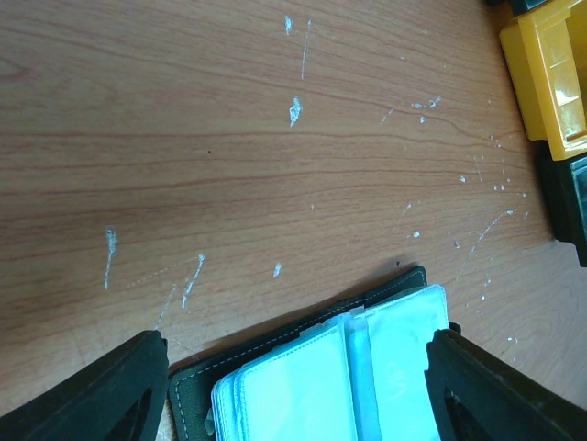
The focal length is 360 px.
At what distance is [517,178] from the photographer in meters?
0.310

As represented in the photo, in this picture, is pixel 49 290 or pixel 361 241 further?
pixel 361 241

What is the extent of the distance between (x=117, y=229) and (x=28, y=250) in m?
0.025

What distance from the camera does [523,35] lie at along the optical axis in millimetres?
263

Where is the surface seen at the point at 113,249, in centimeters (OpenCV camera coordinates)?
(-5.8, 0.9, 11.6)

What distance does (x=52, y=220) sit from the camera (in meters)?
0.106

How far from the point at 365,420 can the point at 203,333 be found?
0.099 meters

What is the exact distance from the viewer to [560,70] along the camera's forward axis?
268 mm

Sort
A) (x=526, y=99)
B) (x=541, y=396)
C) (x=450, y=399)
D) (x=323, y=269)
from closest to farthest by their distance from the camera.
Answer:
(x=541, y=396) < (x=450, y=399) < (x=323, y=269) < (x=526, y=99)

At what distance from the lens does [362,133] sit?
0.620 feet

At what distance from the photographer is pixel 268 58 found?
153mm

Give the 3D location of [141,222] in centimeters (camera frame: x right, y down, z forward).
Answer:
(-5.1, 0.0, 12.2)

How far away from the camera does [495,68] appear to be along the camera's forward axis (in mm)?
285

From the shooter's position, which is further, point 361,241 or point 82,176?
point 361,241

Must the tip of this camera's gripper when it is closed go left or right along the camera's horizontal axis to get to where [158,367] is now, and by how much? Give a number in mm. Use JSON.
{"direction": "left", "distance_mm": 35}

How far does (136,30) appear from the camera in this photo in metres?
0.121

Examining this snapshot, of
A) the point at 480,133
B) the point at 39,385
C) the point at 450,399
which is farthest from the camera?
the point at 480,133

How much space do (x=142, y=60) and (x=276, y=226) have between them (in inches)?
3.15

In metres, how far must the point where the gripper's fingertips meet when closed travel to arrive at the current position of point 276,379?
0.052

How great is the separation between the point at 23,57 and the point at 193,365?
0.365ft

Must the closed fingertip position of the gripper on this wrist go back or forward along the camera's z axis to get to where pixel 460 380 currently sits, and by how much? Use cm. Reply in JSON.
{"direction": "back", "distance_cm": 1.9}

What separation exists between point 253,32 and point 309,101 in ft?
0.125

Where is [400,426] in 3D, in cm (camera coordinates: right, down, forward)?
(5.8, 10.8, 18.7)

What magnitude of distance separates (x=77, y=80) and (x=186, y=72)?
0.037 m

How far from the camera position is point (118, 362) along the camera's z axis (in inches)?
2.87

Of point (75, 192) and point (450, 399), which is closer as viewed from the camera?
point (450, 399)

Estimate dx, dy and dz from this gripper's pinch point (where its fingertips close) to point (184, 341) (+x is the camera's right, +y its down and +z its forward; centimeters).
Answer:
(-4.0, 0.9, 3.5)
